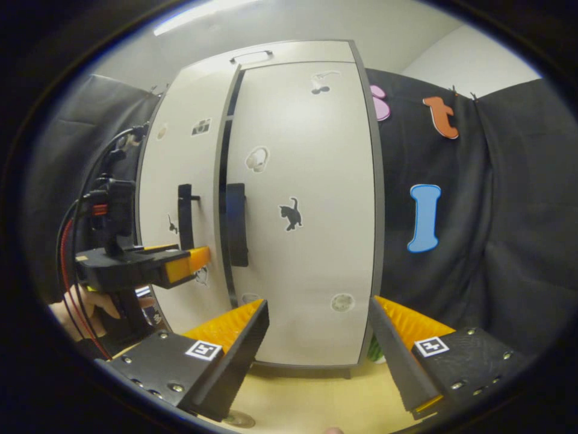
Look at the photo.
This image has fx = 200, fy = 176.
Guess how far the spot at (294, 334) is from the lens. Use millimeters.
The depth of the spot at (294, 334) is 318 mm.

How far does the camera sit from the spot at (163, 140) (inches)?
Relative to the camera, the spot at (163, 140) sits at a depth of 12.9 in.

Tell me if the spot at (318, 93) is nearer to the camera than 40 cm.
Yes.

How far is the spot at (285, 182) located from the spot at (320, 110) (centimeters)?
The segment joining the spot at (285, 182) and the spot at (320, 110) has a length of 16.2 cm.

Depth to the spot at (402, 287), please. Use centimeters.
Measured from the camera, the spot at (402, 287) is 66.6 cm away.

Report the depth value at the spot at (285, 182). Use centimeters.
From the viewpoint of this photo, the spot at (285, 182) is 30.2 cm away.

